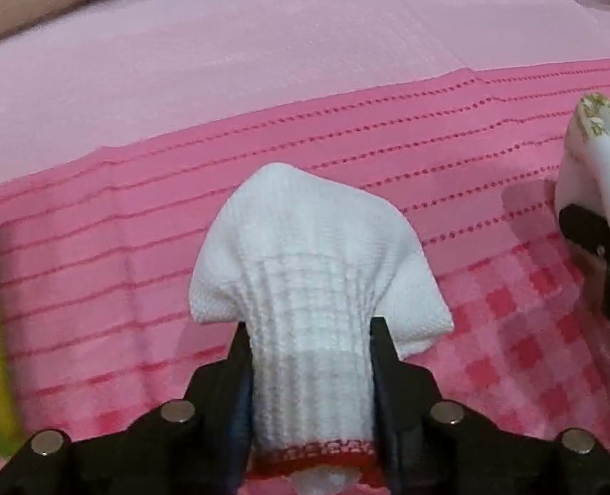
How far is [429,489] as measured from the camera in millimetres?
65

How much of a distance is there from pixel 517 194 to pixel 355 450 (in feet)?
0.606

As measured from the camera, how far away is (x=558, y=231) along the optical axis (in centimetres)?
20.6

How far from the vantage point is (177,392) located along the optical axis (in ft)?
0.539

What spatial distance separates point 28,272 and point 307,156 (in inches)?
6.30

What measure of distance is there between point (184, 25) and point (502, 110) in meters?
0.245

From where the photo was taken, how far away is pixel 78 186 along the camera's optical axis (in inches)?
8.60

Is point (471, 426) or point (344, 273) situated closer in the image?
point (471, 426)

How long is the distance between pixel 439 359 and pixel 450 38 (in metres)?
0.250

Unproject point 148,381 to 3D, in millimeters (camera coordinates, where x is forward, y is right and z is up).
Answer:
(166, -64, -56)

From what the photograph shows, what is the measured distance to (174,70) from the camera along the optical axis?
0.890 ft

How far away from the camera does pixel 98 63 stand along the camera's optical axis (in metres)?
0.279

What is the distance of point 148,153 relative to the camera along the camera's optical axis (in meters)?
0.231

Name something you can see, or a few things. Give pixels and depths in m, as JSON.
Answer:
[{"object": "pink bed", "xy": [290, 61], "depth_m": 0.276}, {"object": "ribbed white sock", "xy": [315, 282], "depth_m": 0.107}]

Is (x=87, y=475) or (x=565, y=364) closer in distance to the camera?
(x=87, y=475)

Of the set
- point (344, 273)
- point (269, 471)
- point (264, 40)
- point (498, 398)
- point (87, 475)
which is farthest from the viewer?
point (264, 40)

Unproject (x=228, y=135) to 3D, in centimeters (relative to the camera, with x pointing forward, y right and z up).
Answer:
(23.8, -4.3, 6.3)

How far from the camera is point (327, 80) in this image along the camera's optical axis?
0.265 m
